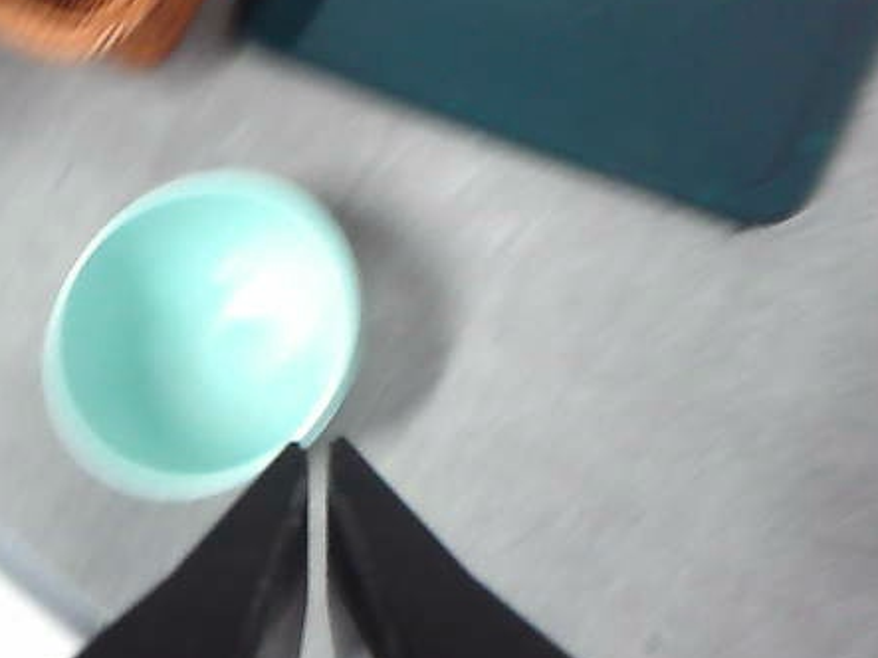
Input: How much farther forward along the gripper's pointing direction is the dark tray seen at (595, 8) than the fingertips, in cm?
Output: 29.2
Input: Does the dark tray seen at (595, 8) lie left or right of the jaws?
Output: right
